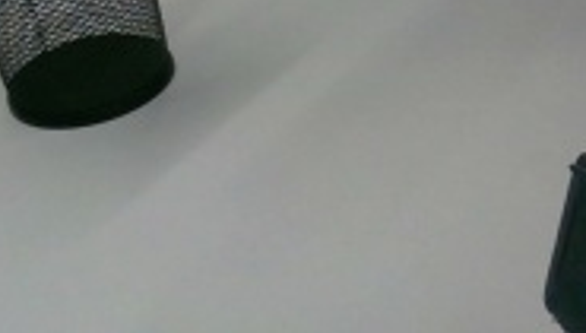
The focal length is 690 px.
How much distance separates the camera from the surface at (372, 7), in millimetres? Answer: 376
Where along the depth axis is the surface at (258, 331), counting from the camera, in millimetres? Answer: 200
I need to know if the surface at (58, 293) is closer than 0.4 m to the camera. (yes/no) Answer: yes
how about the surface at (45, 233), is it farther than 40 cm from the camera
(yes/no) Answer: no
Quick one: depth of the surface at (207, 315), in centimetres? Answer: 21
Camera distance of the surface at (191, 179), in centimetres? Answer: 26
